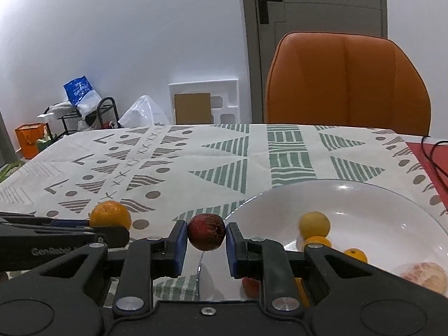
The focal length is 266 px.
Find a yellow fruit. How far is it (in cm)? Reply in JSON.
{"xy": [314, 224], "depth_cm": 21.2}
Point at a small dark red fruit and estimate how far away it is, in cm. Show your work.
Location: (206, 231)
Edge pixels: (206, 213), (206, 251)
Size in the image = 251 - 213 = 38 px
True size ≈ 2.0 cm
Depth = focal length * true size / size in the image = 266 * 2.0 / 38 = 14.0 cm
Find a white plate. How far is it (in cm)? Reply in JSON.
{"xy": [379, 206], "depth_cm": 21.1}
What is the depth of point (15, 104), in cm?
214.1
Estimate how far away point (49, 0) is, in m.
1.55
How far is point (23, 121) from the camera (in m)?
2.23
